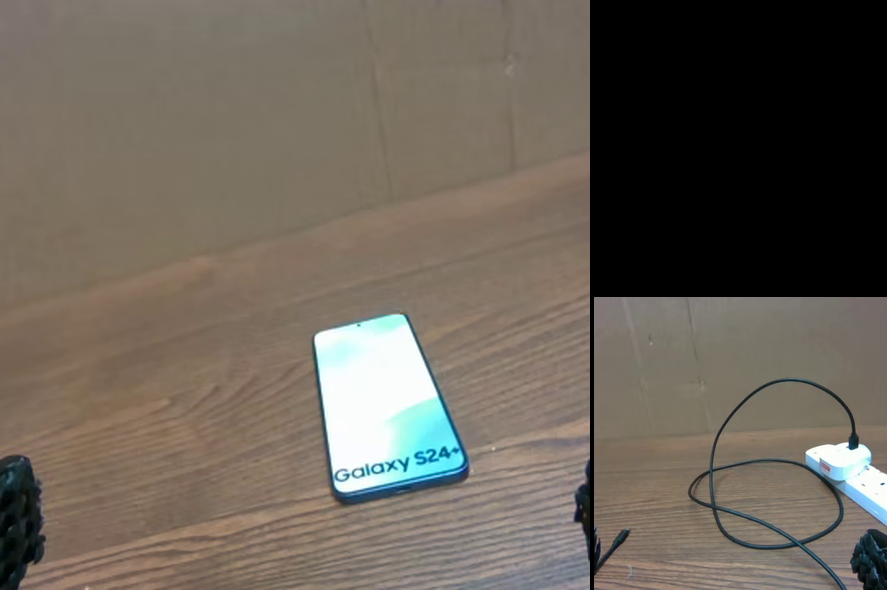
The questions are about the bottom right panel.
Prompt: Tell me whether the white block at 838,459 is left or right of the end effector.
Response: right

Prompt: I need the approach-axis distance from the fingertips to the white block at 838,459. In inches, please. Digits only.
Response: 10

